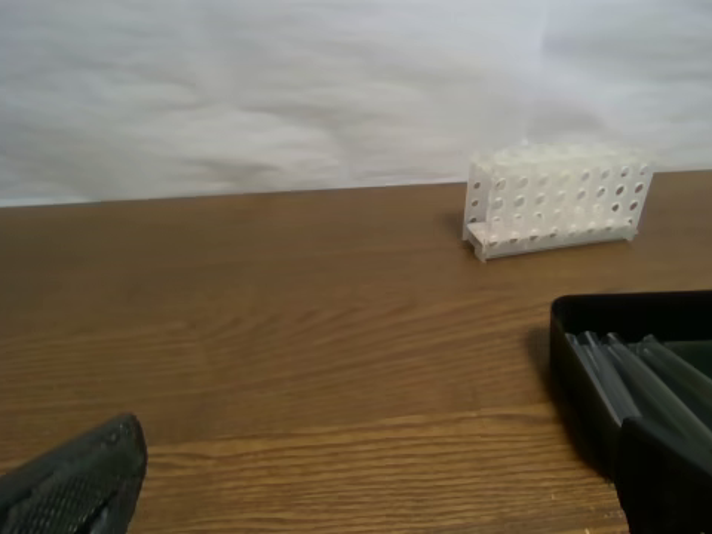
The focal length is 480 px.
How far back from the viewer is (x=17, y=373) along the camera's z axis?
1.178ft

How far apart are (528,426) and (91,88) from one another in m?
0.561

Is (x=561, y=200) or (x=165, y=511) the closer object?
(x=165, y=511)

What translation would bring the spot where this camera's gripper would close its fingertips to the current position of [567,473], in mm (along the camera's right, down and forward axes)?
(118, 84, 175)

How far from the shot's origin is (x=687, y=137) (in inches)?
24.96

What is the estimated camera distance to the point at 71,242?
0.530 metres

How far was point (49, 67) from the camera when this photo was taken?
1.742ft

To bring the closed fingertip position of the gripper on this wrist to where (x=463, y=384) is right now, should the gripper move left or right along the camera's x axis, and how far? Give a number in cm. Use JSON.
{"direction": "right", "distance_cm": 7.2}

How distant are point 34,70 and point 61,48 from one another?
41 millimetres

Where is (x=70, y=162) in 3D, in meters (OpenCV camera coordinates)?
(-0.341, -0.125, 0.586)

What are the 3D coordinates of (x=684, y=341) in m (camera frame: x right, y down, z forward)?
(0.256, 0.058, 0.361)

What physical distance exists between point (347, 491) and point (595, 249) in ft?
1.190

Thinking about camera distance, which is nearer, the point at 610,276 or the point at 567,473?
the point at 567,473

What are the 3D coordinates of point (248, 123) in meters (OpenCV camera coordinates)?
(-0.128, -0.171, 0.581)

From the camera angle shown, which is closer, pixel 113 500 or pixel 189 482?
pixel 113 500

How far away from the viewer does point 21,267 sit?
1.594 ft

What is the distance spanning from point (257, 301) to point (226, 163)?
0.250 metres

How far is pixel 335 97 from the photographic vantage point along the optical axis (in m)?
0.572

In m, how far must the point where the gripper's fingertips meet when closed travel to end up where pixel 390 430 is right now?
0.218

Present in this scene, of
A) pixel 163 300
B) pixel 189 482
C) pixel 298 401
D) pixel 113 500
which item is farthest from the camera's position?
pixel 163 300

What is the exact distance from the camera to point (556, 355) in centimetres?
32.3

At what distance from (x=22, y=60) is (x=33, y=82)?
0.90 inches

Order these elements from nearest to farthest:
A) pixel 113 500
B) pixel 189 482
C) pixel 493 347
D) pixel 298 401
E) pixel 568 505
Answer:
1. pixel 113 500
2. pixel 568 505
3. pixel 189 482
4. pixel 298 401
5. pixel 493 347

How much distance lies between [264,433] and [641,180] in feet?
1.357

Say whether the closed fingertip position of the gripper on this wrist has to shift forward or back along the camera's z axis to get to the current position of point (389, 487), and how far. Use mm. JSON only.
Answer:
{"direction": "forward", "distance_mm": 174}

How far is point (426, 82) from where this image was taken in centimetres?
56.9

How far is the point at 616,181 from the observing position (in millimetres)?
452
